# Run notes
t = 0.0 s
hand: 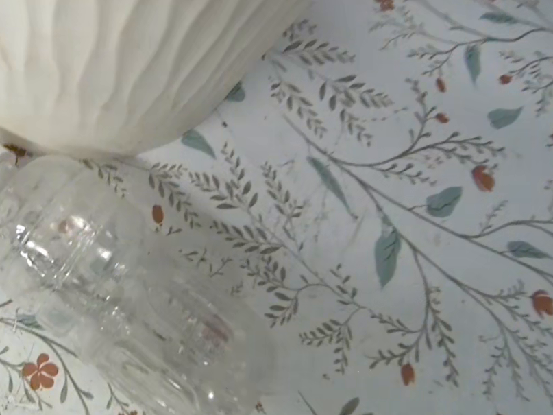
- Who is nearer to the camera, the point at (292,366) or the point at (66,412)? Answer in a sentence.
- Between the point at (66,412) and the point at (292,366), the nearer to the camera turns out to be the point at (66,412).
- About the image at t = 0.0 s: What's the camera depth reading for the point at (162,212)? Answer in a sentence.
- The point at (162,212) sits 247 millimetres from the camera.
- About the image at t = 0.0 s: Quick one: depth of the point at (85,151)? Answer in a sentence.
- The range from the camera to the point at (85,151) is 218 millimetres.
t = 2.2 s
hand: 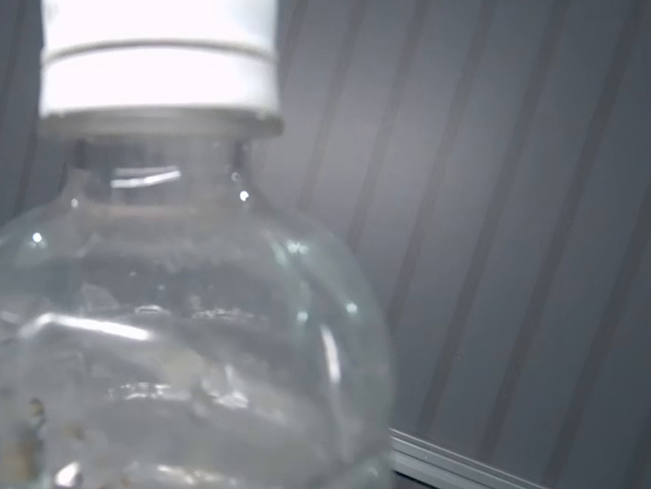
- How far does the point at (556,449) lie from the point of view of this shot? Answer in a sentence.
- From the viewpoint of this photo, the point at (556,449) is 540 millimetres away.
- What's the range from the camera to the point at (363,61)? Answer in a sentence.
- Seen from the camera, the point at (363,61) lies at a depth of 534 millimetres.
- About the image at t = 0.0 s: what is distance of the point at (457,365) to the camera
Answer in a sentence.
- From the look of it, the point at (457,365) is 304 millimetres from the camera.
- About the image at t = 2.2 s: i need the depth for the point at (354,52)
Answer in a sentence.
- The estimated depth of the point at (354,52) from the camera is 535 millimetres.
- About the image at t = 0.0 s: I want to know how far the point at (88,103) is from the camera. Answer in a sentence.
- The point at (88,103) is at a depth of 166 millimetres.
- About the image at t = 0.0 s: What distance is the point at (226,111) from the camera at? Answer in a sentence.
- The estimated depth of the point at (226,111) from the camera is 281 millimetres.
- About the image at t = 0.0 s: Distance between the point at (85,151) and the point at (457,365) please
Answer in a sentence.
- Going straight from the point at (85,151) to the point at (457,365) covers 230 millimetres.
